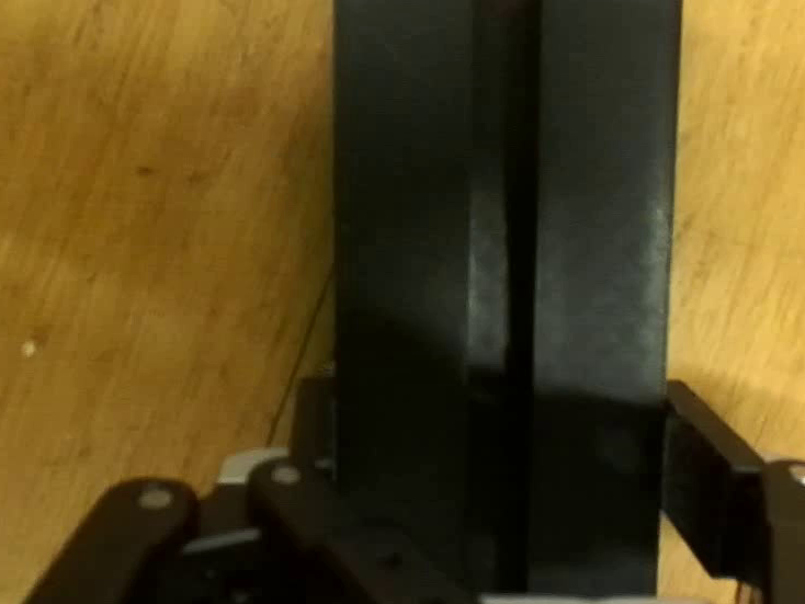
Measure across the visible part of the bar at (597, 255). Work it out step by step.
True span ~ 2.5 cm
Opposite edges: (536, 255), (671, 257)
Apparent span = sqrt((671 - 536)**2 + (257 - 255)**2) = 135 px
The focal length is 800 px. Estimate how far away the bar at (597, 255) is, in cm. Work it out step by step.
Depth = focal length * true span / apparent span = 800 * 2.5 / 135 = 14.8 cm
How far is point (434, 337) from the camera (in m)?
0.149
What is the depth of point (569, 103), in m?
0.146
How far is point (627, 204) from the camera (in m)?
0.148
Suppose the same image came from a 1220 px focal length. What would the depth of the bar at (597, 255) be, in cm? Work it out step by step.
Depth = focal length * true span / apparent span = 1220 * 2.5 / 135 = 22.6 cm
